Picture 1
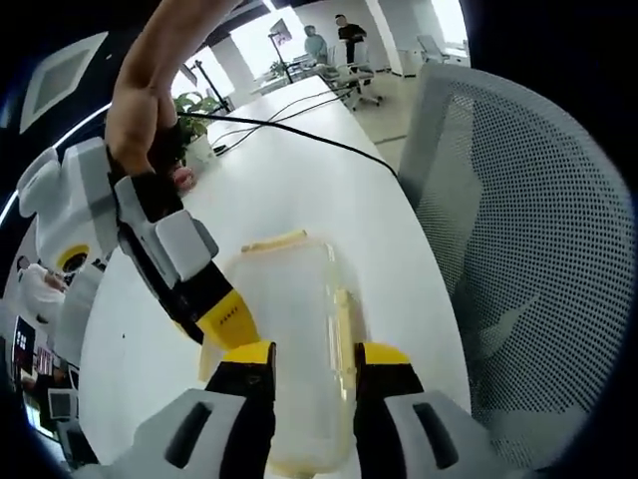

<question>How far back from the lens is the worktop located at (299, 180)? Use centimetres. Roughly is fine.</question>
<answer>Approximately 36 cm.</answer>
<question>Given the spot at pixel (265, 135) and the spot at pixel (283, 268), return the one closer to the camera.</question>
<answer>The spot at pixel (283, 268).</answer>
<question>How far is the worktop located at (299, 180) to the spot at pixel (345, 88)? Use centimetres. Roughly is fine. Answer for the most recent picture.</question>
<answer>Approximately 305 cm.</answer>
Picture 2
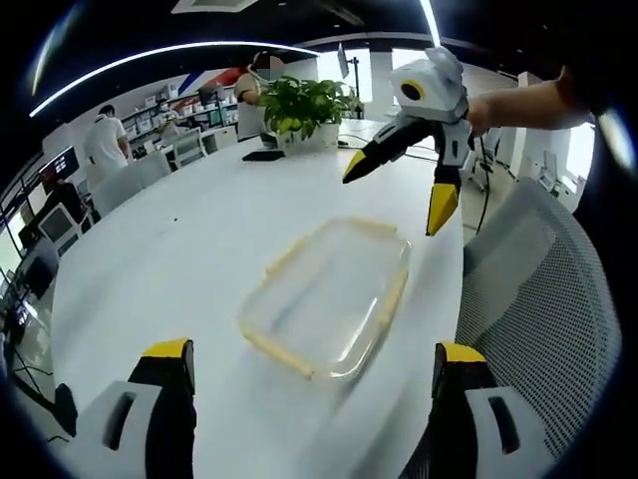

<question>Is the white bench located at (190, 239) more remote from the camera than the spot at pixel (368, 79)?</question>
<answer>No.</answer>
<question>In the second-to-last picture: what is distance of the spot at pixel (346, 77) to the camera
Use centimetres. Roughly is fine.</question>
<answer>Approximately 214 cm.</answer>
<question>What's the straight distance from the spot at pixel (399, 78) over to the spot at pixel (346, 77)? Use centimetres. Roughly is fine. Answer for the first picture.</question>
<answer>Approximately 242 cm.</answer>
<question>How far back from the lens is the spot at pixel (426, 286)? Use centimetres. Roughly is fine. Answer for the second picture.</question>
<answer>Approximately 25 cm.</answer>
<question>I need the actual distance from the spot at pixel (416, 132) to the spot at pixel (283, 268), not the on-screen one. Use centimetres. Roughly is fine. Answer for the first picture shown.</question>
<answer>Approximately 24 cm.</answer>
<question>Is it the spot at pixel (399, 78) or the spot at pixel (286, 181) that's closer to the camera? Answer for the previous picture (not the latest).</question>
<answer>The spot at pixel (286, 181).</answer>
